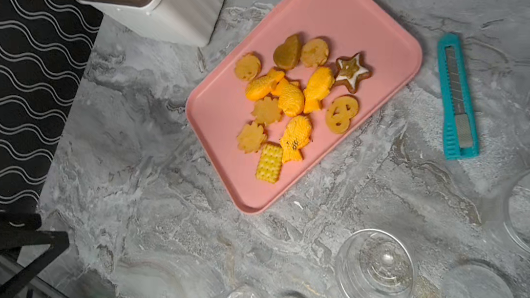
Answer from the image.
how long is the pink tray
(in cm)

At full length, the pink tray measures close to 31 cm.

What's nearer the camera in this picture, the teal cutter or the pink tray?

In the depth comparison of the teal cutter and the pink tray, the closer one is the teal cutter.

